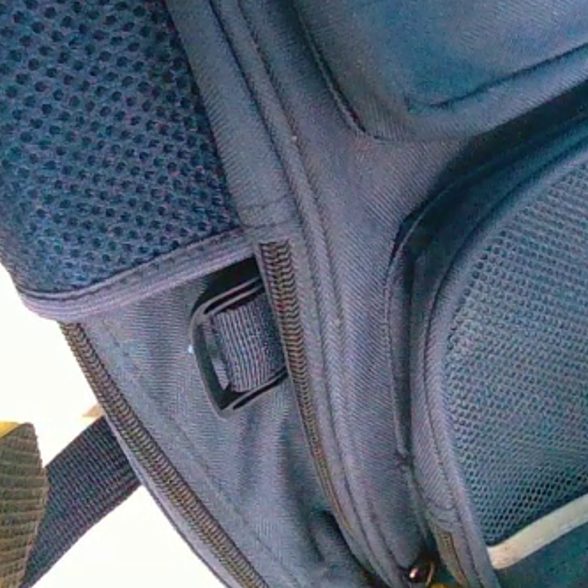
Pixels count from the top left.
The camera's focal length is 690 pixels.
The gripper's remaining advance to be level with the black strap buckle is 2.1 inches.
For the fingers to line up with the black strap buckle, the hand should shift 0.8 inches left.
